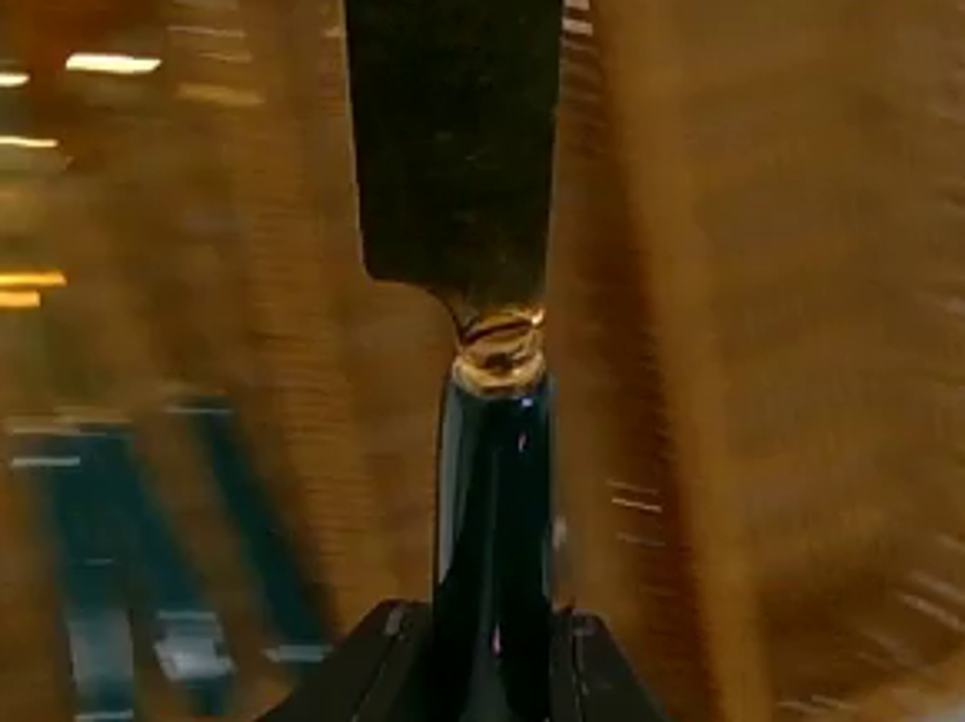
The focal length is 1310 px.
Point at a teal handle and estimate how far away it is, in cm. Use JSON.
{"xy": [484, 633], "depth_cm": 13.7}
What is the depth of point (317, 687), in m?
0.115
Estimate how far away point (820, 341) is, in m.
0.377
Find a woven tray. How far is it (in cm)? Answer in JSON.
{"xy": [793, 234], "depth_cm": 36.4}
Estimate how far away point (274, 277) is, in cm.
29.3
